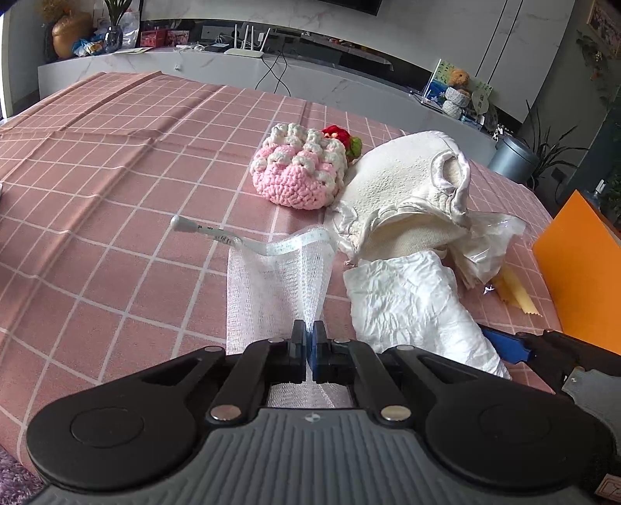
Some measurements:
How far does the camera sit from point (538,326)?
roughly 229mm
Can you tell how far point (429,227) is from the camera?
roughly 199mm
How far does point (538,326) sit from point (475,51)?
roughly 1719mm
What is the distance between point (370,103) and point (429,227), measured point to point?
roughly 1344mm
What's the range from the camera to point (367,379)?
roughly 71mm
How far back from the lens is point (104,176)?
roughly 217mm
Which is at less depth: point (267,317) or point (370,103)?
point (267,317)
